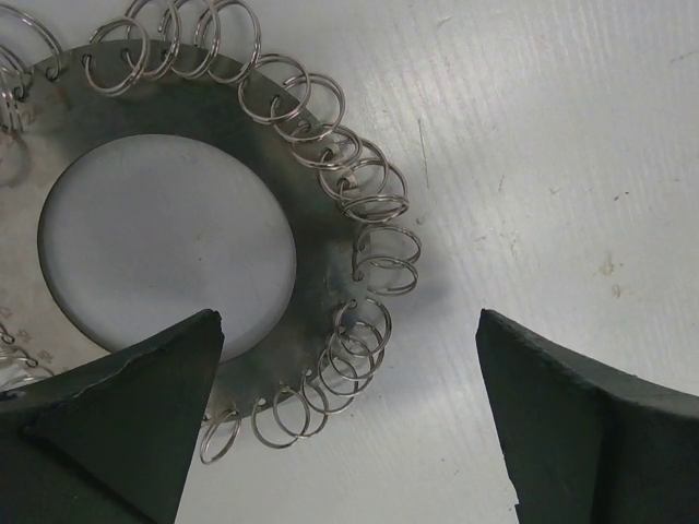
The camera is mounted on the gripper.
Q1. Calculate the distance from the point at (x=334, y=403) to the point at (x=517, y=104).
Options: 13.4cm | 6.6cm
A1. 13.4cm

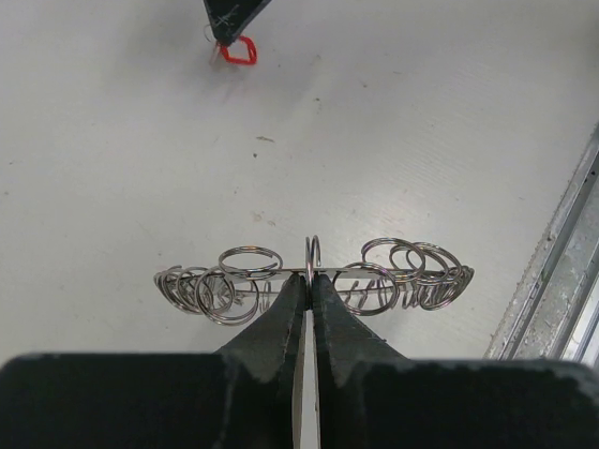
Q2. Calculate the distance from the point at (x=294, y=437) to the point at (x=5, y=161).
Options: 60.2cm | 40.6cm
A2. 40.6cm

